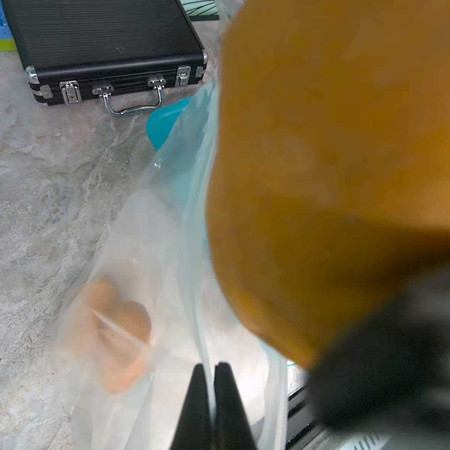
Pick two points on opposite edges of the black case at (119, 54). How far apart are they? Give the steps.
Physical size: about 29.4 cm
Endpoints: (19, 54), (206, 54)
Size in the image = 206 - 19 = 187 px
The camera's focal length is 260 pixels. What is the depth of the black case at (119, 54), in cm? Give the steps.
Distance = focal length * physical size / size in the image = 260 * 29.4 / 187 = 40.9 cm
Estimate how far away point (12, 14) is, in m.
0.382
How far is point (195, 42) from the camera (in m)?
0.474
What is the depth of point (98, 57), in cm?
40.0
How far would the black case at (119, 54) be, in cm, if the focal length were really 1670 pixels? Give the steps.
Distance = focal length * physical size / size in the image = 1670 * 29.4 / 187 = 262.6 cm
